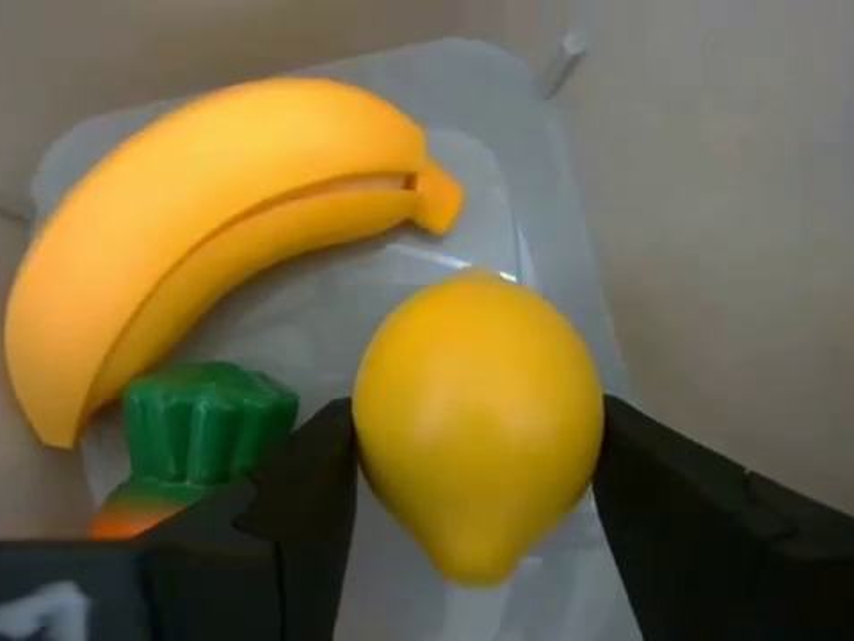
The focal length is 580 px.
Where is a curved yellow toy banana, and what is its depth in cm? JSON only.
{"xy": [281, 170], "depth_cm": 10.1}
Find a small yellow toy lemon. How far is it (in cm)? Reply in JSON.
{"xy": [479, 394], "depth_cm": 8.2}
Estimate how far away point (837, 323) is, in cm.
8.9
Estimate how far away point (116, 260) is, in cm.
9.6
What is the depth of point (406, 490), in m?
0.09
